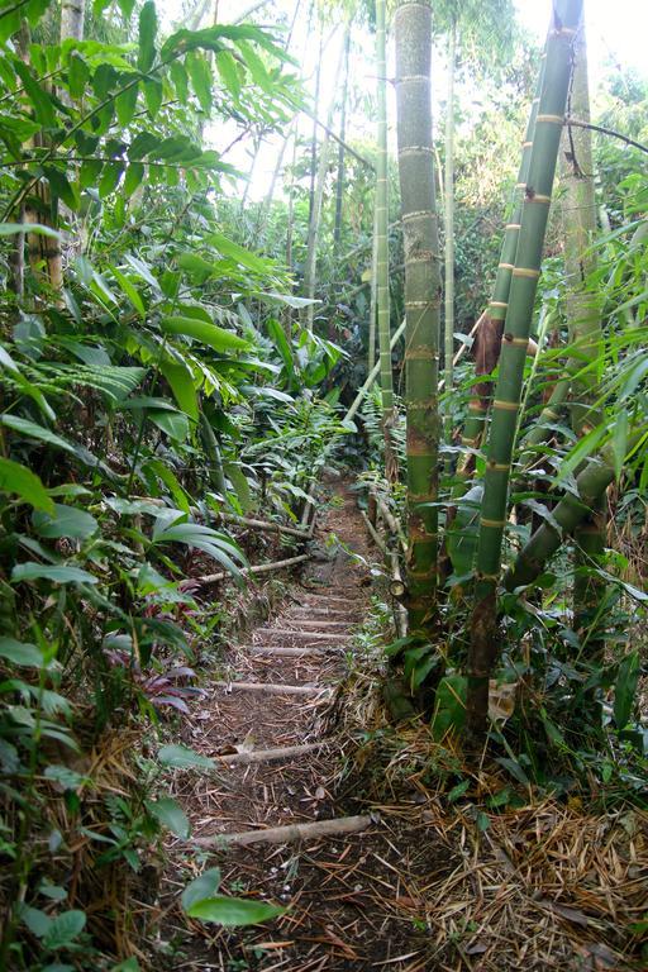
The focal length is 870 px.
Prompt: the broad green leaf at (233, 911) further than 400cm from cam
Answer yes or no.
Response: No.

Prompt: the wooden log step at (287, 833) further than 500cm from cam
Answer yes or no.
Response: No.

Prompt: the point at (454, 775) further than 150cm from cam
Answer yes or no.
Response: Yes.

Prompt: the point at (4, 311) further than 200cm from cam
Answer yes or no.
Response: Yes.

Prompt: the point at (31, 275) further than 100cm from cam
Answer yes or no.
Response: Yes.

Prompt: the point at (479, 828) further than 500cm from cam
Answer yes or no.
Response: No.

